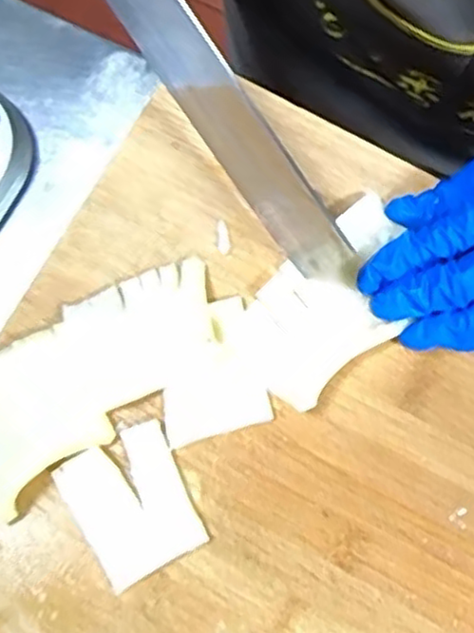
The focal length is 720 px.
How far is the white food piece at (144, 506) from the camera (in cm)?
31.7
